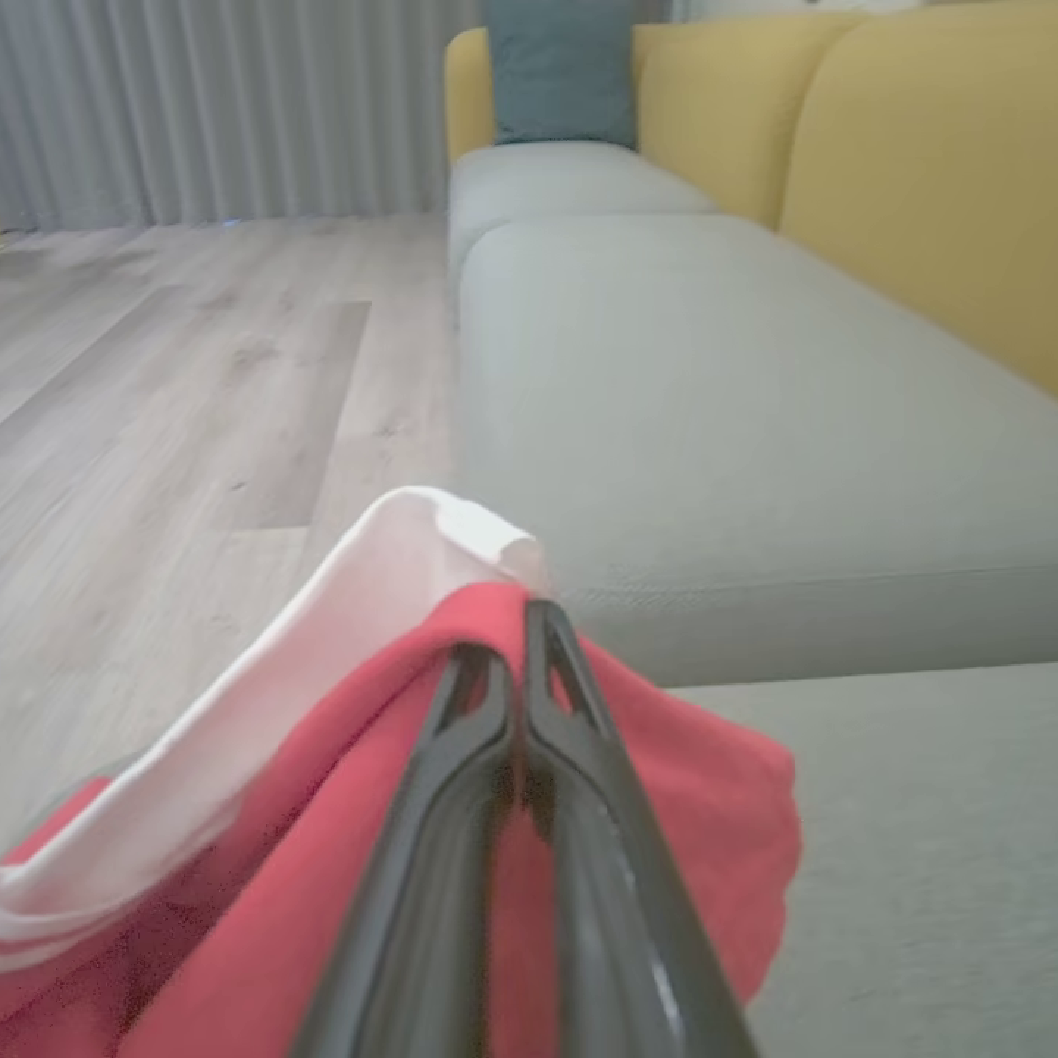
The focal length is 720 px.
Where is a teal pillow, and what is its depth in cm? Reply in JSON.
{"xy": [554, 38], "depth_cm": 215.7}
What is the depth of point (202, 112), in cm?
293.4
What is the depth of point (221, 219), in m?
3.176
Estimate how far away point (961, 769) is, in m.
0.297
